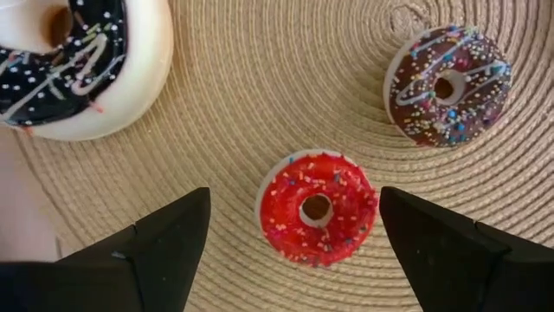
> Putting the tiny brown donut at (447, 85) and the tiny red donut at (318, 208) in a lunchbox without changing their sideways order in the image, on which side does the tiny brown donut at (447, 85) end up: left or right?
Right
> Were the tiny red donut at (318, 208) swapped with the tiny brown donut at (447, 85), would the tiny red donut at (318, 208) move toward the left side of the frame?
No
